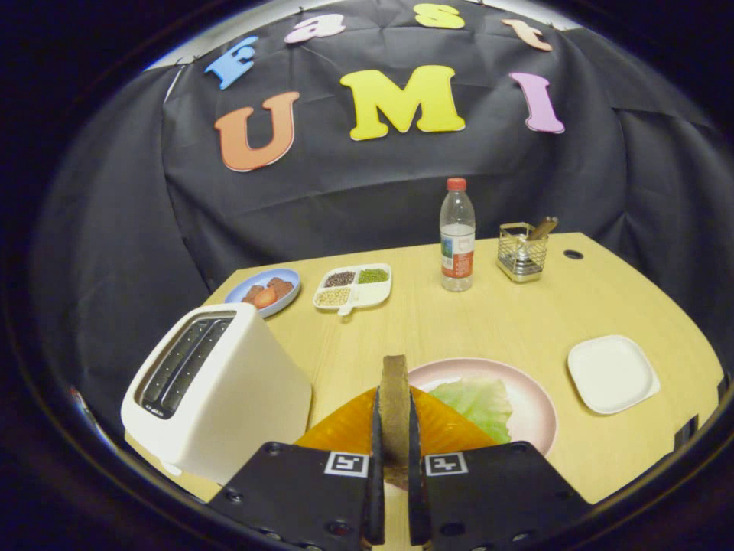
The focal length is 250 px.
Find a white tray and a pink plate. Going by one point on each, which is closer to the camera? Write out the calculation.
White tray: at (367, 293), depth ≈ 49.0 cm
Pink plate: at (534, 423), depth ≈ 19.8 cm
Compare the depths: 19.8 < 49.0
Closer: pink plate
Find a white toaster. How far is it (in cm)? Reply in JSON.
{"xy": [217, 399], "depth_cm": 11.7}
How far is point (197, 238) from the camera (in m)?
0.676
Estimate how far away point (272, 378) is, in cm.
19.9
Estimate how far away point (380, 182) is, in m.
0.709
